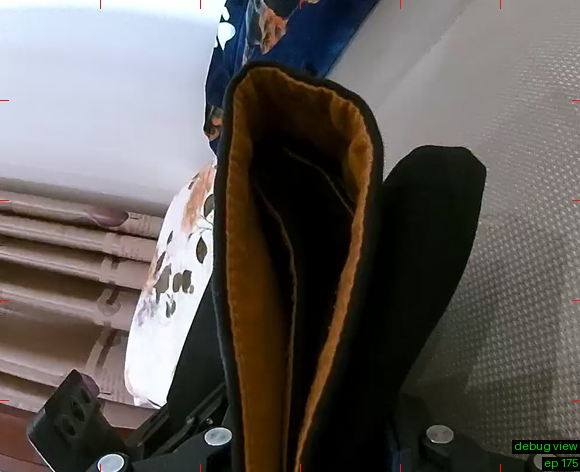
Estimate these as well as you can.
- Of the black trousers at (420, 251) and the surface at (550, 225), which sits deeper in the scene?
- the surface at (550, 225)
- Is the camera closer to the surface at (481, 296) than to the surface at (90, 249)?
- yes
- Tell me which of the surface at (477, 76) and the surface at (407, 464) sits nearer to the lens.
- the surface at (407, 464)
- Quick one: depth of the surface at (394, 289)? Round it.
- 8 centimeters
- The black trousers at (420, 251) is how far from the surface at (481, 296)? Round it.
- 8 centimeters
